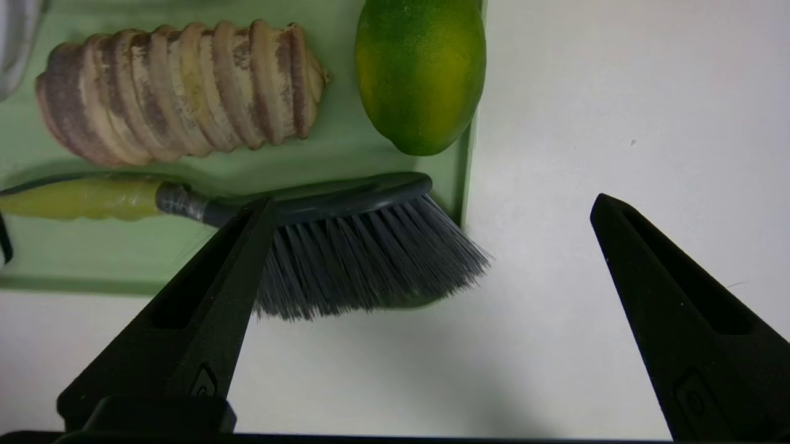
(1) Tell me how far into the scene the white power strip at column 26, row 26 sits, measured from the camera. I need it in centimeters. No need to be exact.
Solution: 22
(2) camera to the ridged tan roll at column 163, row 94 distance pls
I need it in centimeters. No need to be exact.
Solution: 20
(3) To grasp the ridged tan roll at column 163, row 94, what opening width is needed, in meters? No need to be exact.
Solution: 0.06
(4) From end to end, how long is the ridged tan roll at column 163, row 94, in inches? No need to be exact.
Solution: 6
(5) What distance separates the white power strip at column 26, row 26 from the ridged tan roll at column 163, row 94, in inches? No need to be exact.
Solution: 4
